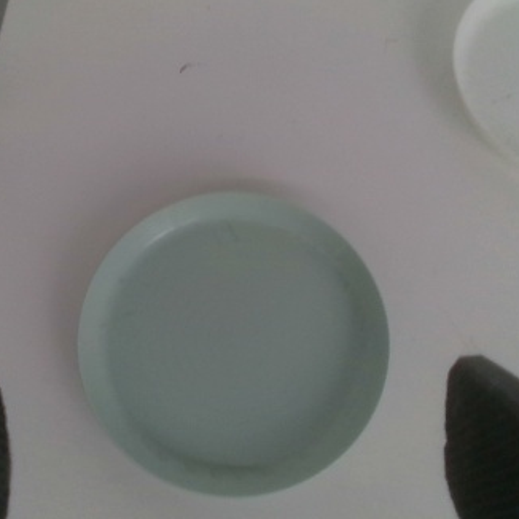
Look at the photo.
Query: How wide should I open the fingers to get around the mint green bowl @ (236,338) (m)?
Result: 0.185
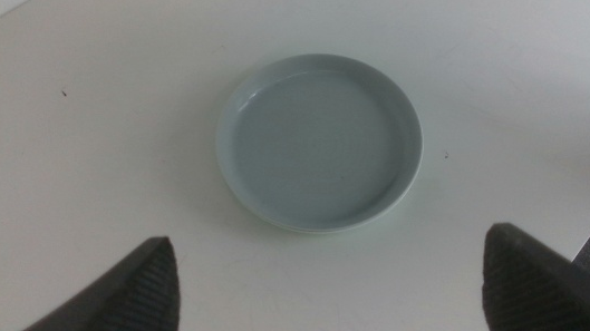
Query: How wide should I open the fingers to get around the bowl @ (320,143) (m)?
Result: 0.191
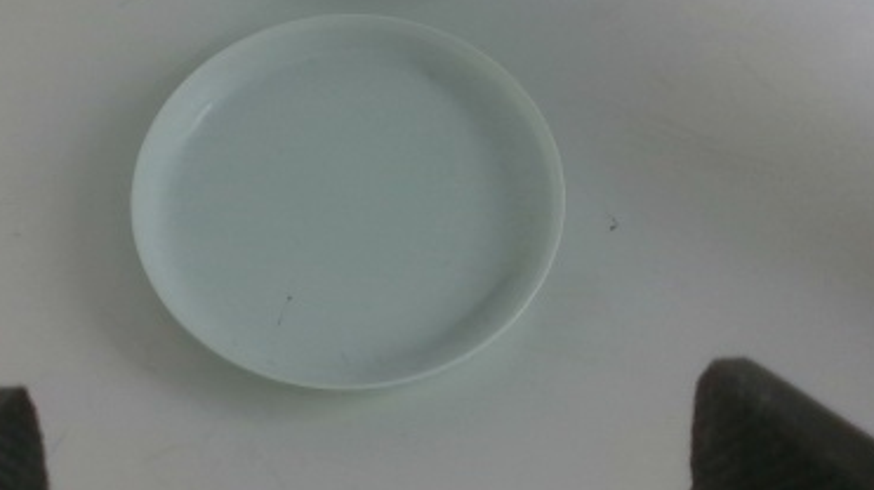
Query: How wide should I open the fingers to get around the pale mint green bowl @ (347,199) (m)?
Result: 0.193
